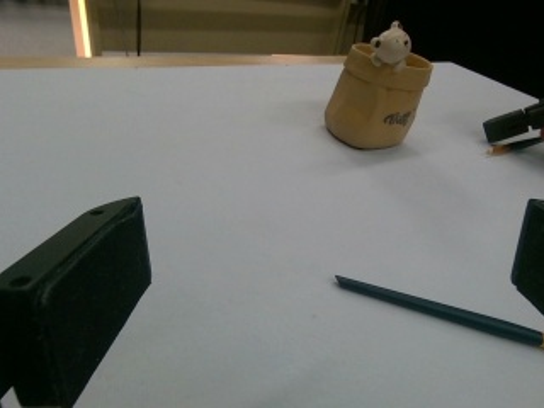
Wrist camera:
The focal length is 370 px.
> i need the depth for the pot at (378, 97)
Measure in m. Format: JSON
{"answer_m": 0.308}
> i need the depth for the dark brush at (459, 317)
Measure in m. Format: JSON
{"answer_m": 0.193}
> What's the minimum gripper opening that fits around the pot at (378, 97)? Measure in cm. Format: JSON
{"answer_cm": 7.6}
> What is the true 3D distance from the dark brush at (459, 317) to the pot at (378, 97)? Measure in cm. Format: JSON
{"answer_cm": 18.8}
